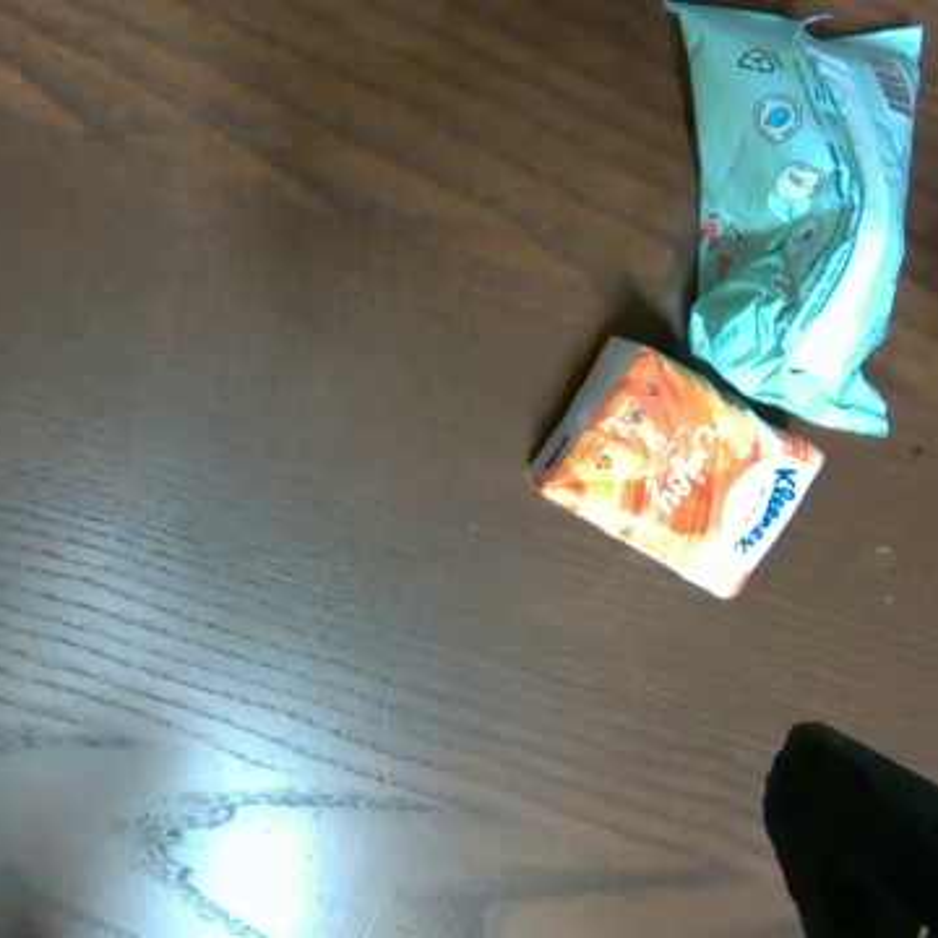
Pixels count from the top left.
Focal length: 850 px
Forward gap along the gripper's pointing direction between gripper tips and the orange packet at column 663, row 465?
roughly 15.2 centimetres
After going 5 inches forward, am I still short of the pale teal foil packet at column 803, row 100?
yep
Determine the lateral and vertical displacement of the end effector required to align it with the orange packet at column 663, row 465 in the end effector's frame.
right by 8.9 centimetres, down by 3.5 centimetres
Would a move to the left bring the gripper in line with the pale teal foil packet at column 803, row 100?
nope
